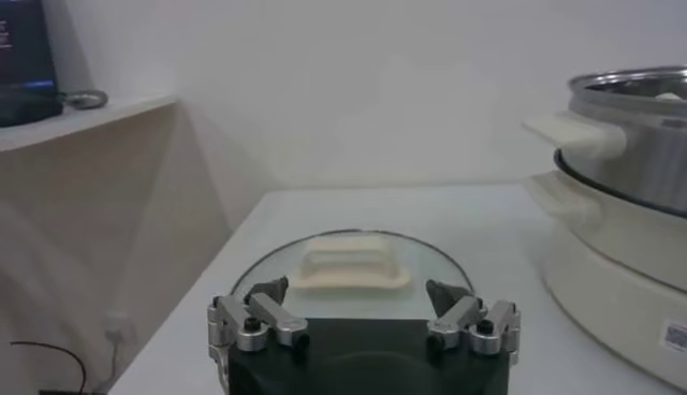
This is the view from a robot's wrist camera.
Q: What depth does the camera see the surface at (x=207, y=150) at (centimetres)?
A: About 72.7 centimetres
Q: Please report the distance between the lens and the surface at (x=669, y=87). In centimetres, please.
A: About 37.2 centimetres
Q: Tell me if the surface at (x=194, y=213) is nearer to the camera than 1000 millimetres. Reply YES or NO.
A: YES
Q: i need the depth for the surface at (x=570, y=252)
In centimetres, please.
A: About 34.1 centimetres
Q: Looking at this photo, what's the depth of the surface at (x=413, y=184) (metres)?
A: About 0.696 metres
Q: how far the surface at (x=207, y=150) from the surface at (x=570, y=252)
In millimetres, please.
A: About 652 millimetres
